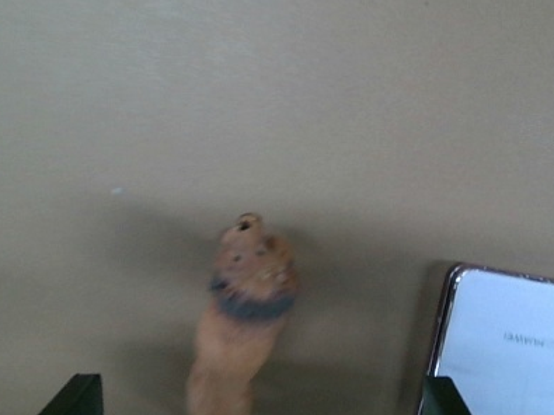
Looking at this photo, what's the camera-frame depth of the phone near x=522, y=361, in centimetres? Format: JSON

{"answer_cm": 24.8}

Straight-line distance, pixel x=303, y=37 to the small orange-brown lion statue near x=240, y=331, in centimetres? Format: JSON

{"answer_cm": 13.2}

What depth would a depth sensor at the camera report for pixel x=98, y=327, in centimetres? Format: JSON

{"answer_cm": 26.1}

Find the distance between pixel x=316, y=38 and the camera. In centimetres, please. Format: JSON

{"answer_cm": 24.5}

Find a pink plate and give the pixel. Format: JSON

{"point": null}

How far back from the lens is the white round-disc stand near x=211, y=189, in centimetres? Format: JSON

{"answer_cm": null}

